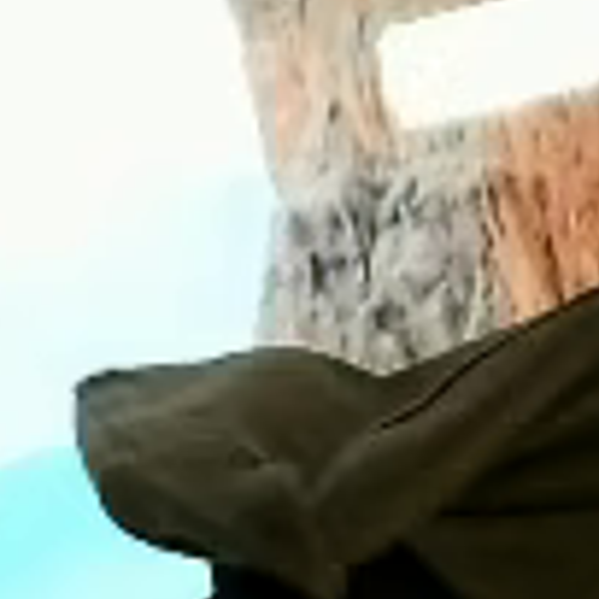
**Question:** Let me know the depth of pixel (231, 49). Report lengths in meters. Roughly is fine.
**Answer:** It's 0.39 m away.

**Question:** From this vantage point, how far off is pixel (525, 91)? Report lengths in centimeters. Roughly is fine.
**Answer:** Around 39 cm.

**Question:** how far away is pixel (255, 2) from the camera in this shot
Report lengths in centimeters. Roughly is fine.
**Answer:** Pixel (255, 2) sits about 39 cm away.

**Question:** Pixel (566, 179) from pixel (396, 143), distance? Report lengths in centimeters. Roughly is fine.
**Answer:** Looks like 5 cm.

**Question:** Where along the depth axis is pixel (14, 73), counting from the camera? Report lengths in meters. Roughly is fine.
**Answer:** It's 0.39 m away.

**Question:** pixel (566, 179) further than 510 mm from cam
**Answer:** No.

